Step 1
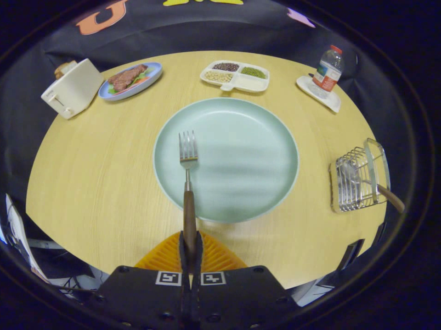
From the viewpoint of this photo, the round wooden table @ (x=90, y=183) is 189 mm away.
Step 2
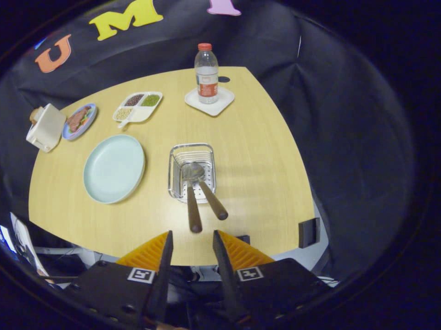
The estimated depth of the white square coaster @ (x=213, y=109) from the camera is 408 mm.
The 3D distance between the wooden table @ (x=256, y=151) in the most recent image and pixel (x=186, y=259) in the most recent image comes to 330 mm.
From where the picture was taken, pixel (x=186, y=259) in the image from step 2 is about 247 mm away.
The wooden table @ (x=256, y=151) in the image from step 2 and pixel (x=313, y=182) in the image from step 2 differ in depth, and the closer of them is the wooden table @ (x=256, y=151) in the image from step 2.
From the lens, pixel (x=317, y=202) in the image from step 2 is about 899 mm away.
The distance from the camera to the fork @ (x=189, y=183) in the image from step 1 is 180 mm.
